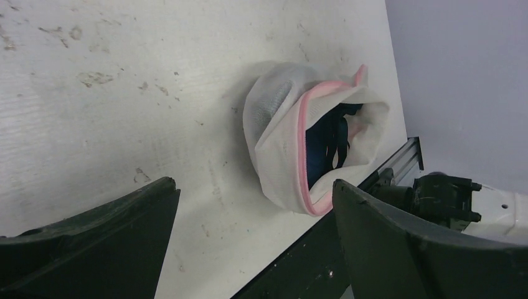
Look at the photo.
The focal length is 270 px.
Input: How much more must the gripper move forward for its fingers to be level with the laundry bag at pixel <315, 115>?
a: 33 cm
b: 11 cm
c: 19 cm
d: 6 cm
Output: b
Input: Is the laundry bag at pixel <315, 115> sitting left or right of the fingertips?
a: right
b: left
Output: a
